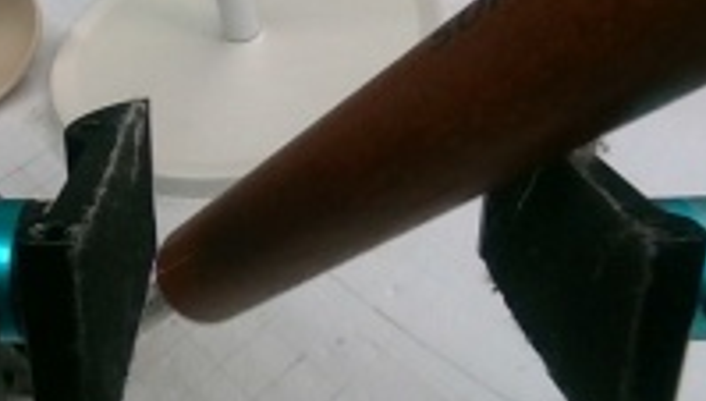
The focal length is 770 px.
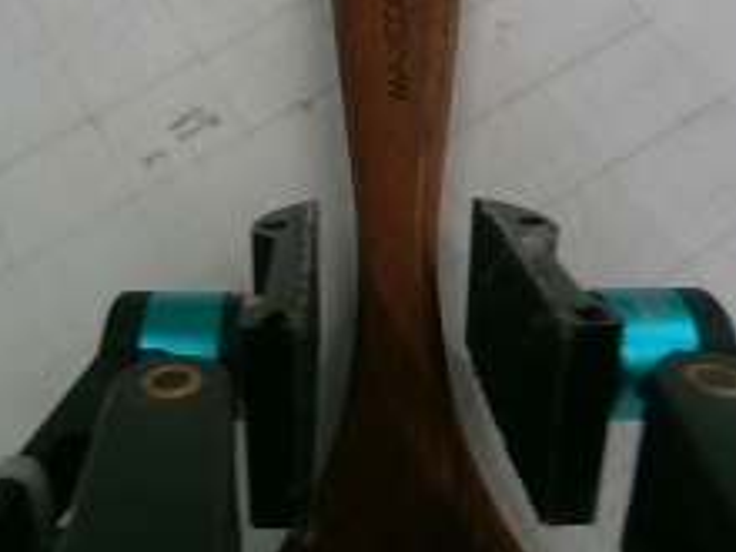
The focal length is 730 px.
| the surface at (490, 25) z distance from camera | 0.132 m |
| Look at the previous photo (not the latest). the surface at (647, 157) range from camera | 0.332 m |
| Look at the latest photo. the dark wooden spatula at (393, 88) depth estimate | 0.099 m |
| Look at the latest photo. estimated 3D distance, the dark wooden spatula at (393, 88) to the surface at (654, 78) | 0.054 m |
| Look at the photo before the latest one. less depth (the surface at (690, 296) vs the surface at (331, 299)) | The surface at (690, 296) |
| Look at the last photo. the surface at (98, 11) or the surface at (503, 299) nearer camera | The surface at (503, 299) |
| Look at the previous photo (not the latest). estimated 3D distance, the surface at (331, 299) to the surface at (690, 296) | 0.227 m |
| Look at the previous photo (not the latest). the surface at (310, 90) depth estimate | 0.364 m |
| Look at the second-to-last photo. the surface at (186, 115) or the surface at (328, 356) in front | The surface at (328, 356) |
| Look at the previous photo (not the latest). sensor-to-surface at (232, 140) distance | 0.347 m |
